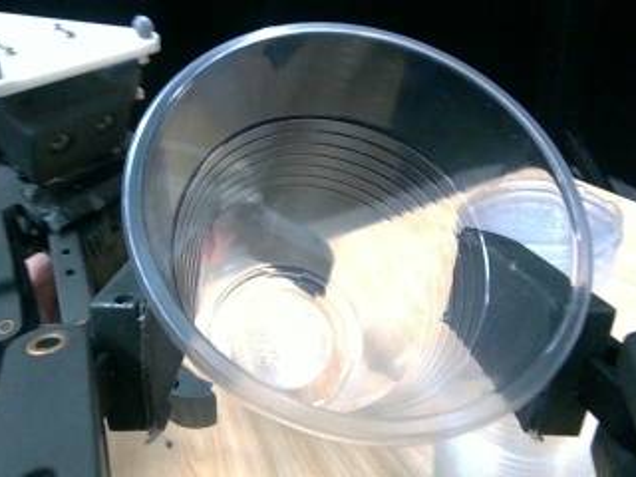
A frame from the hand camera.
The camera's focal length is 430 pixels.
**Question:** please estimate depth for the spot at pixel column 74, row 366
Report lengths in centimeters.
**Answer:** 5.8

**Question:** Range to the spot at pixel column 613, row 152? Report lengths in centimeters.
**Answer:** 128.7

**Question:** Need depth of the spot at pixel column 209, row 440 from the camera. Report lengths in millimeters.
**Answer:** 303

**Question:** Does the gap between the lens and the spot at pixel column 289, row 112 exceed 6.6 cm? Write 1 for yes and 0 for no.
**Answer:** 1

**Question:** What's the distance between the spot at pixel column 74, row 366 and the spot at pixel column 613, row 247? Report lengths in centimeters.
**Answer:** 15.1

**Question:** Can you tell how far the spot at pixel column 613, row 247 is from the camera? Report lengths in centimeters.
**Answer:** 14.1

